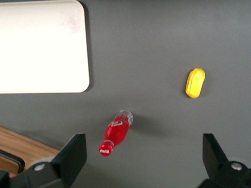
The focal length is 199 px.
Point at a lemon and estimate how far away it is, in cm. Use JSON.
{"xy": [195, 83], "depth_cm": 53.1}
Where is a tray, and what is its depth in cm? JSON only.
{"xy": [36, 46], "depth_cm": 58.3}
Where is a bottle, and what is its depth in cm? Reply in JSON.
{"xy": [116, 132], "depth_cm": 47.6}
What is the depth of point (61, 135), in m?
0.622
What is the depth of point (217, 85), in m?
0.573
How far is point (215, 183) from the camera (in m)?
0.078
